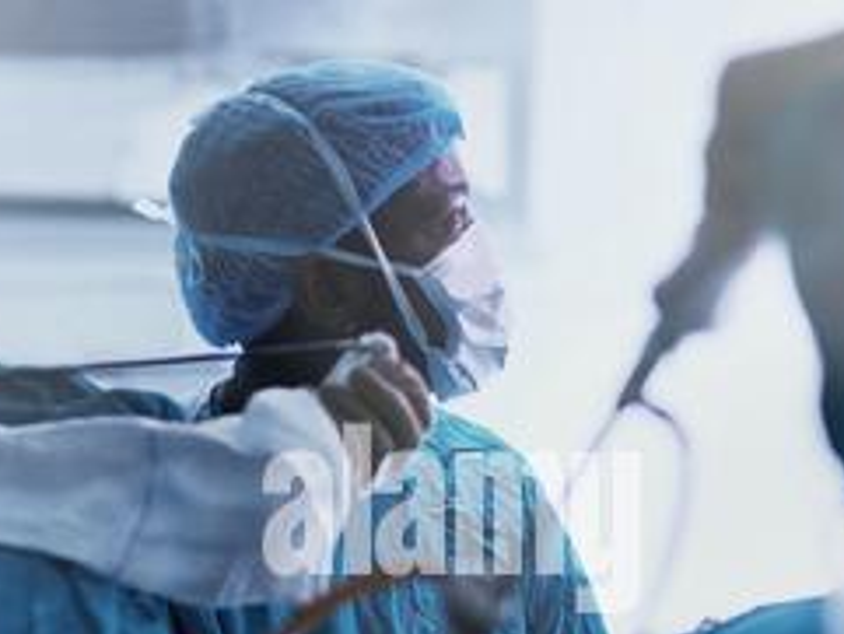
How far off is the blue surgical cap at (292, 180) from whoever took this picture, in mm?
2776 mm

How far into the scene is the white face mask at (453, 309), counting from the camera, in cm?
277.5 cm

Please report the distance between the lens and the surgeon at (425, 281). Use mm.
2769 mm

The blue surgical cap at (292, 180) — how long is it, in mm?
245 mm

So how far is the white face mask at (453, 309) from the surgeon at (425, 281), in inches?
1.2 in

